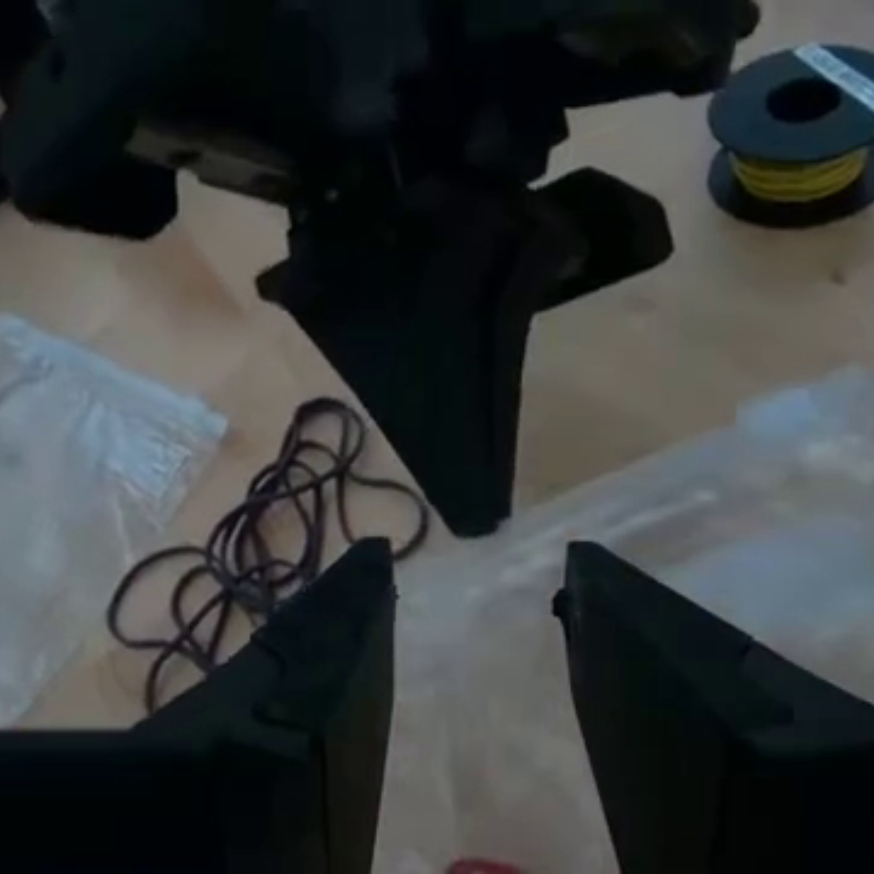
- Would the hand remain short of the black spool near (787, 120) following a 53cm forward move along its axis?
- no
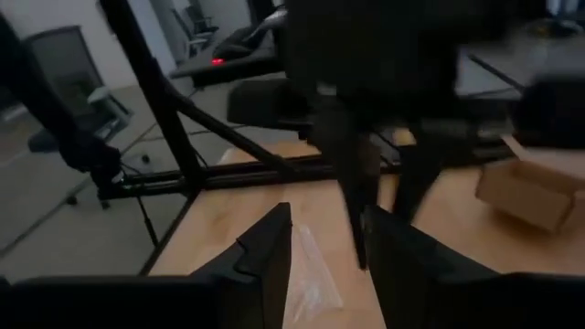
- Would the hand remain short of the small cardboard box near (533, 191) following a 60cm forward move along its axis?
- no
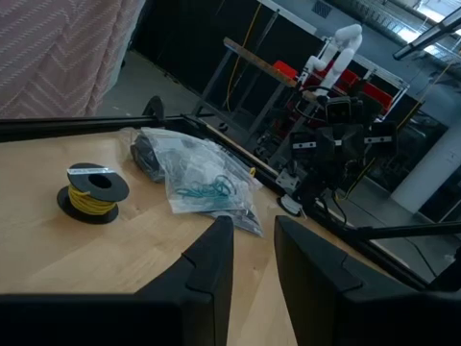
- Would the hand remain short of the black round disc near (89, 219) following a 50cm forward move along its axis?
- no
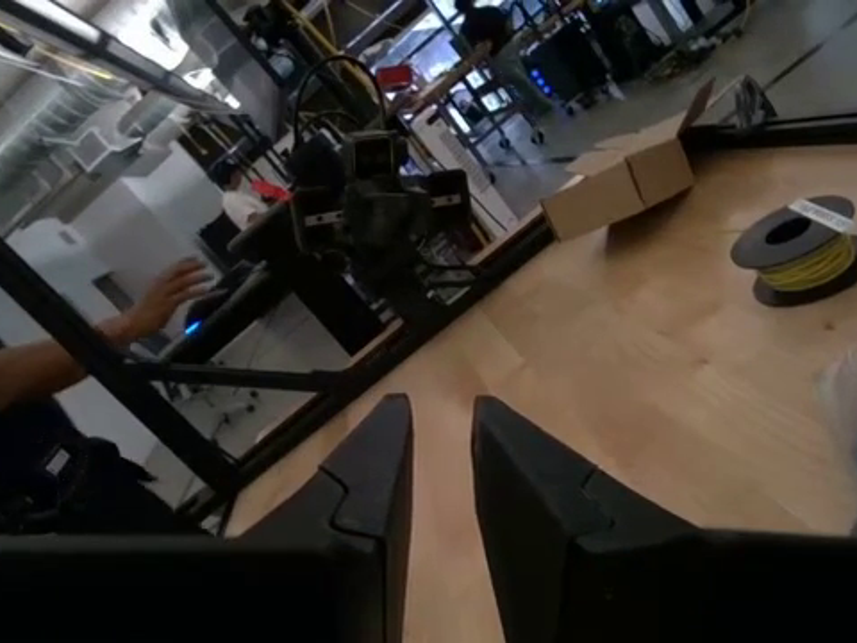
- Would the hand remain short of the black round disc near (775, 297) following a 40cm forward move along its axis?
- no
